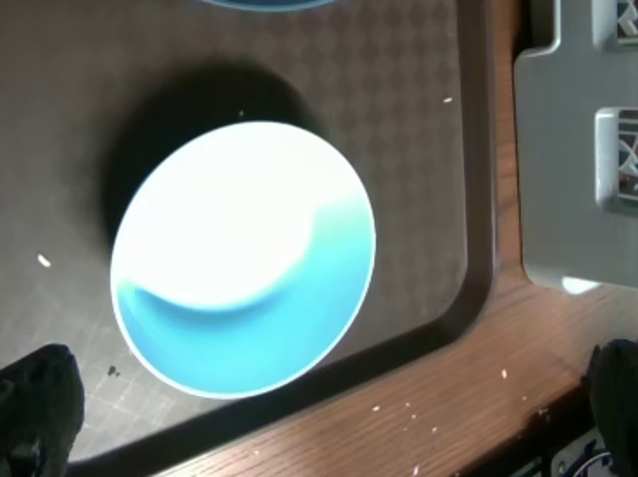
> Relative to the brown serving tray at (35, 62), tell me if the blue plate at (242, 269) is right or left in the image.
Right
> When the brown serving tray at (35, 62) is moved to the blue plate at (242, 269), is the motion up or down in the image?
Down
> Would advancing the gripper 20 cm along its pointing direction carry the fingertips beyond the point level with the brown serving tray at (35, 62)?
Yes
